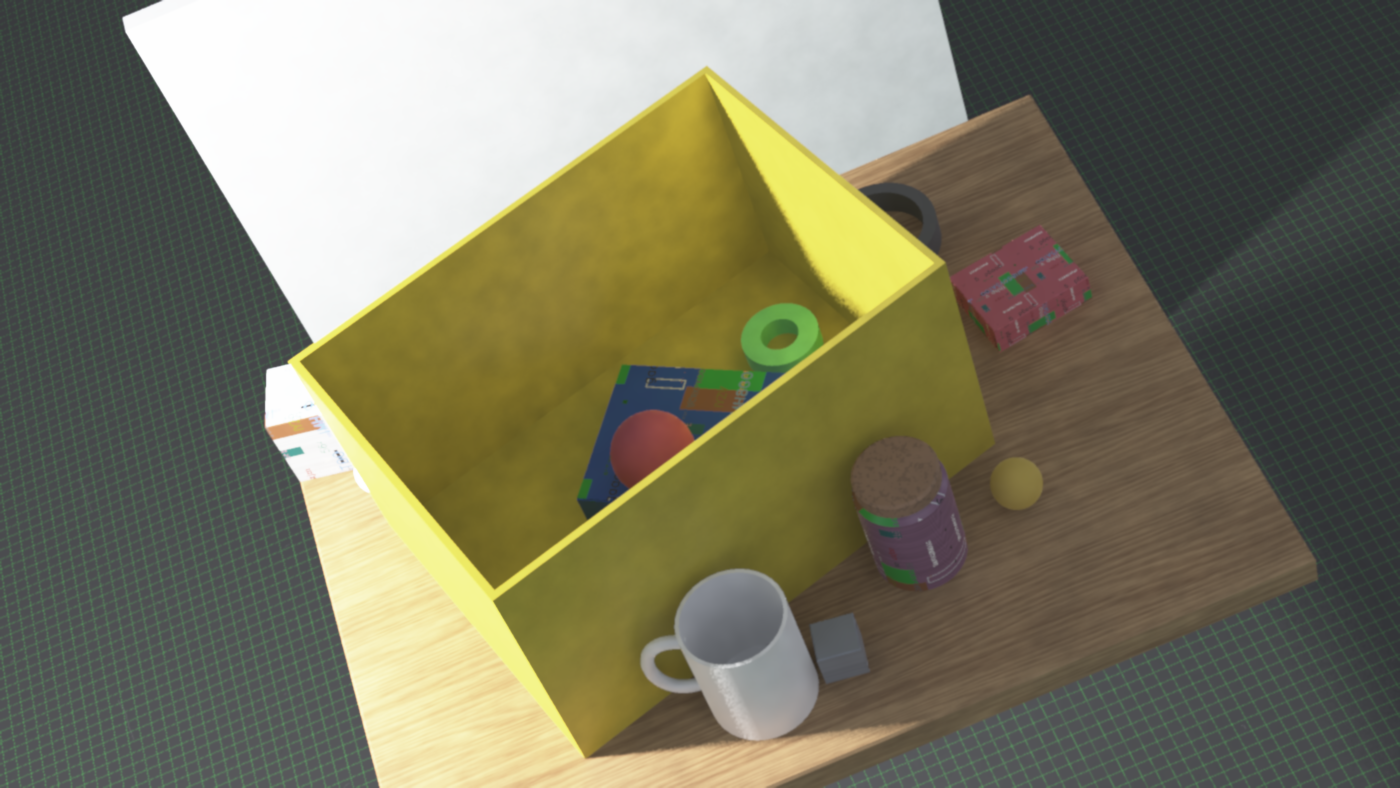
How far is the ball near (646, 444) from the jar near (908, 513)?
Roughly 0.22 m.
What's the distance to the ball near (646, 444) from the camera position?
Roughly 1.88 m.
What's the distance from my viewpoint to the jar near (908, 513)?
Roughly 1.77 m.
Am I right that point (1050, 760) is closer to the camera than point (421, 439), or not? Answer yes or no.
No.
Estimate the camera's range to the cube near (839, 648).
Roughly 1.79 m.
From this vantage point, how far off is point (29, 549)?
Roughly 3.36 m.
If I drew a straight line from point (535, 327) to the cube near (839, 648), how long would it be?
Roughly 0.38 m.
